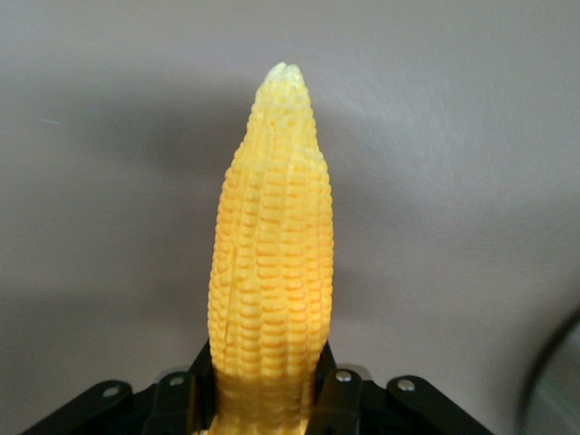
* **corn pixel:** (273, 254)
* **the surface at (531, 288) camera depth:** 0.190 meters
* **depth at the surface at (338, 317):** 0.197 meters
